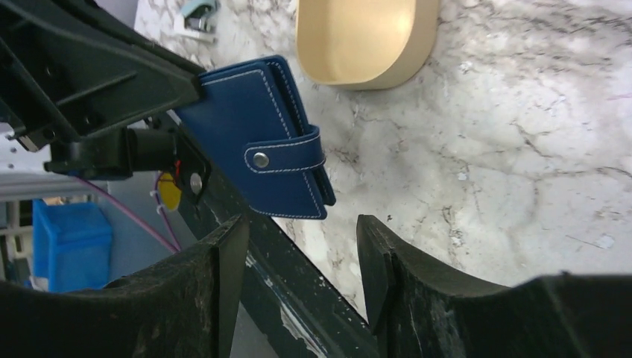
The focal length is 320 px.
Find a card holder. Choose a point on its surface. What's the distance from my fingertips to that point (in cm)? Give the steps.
Where the fingertips would meet: at (303, 221), depth ≈ 14.9 cm
Card holder: at (253, 132), depth ≈ 18.4 cm
Ahead = object depth - fingertip depth = 18.4 - 14.9 = 3.5 cm
Right of the fingertips ≈ -3.0 cm
Down from the fingertips ≈ -4.6 cm
Straight-line distance = sqrt(ahead^2 + right^2 + down^2) = sqrt(3.5^2 + (-3.0)^2 + (-4.6)^2) = 6.5 cm
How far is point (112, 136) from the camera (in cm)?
39.2
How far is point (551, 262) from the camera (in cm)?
19.0
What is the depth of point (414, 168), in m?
0.243
